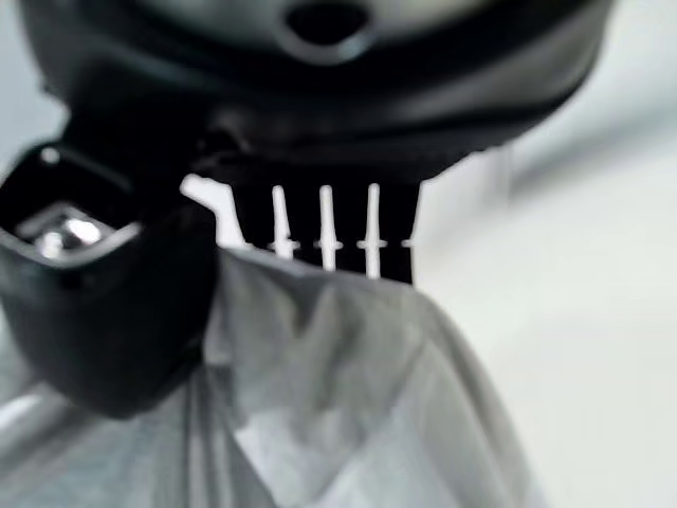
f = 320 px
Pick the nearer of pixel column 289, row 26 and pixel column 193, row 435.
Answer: pixel column 289, row 26
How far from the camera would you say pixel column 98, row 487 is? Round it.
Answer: ~9 cm
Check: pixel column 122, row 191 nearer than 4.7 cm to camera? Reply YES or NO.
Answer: NO
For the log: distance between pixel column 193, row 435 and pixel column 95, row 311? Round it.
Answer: ~5 cm
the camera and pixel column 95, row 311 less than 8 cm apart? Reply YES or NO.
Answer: YES
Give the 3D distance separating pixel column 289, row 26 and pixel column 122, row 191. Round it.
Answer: ~4 cm
